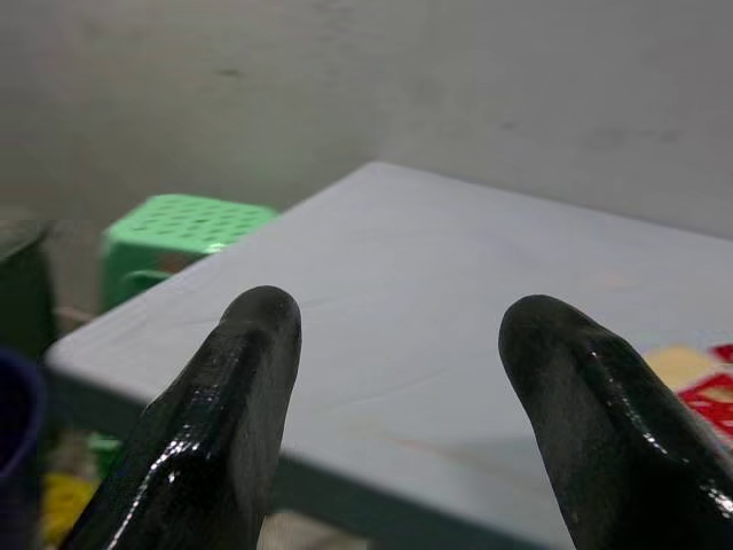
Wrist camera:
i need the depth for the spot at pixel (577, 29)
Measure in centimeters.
84.2 centimeters
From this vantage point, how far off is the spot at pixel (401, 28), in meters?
0.849 meters
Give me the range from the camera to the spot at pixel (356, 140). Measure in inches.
36.6 inches
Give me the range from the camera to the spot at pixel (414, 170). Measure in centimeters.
91.1 centimeters
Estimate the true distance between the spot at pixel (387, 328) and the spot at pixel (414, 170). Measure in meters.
0.617 meters
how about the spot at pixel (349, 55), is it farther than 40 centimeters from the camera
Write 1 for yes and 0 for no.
1
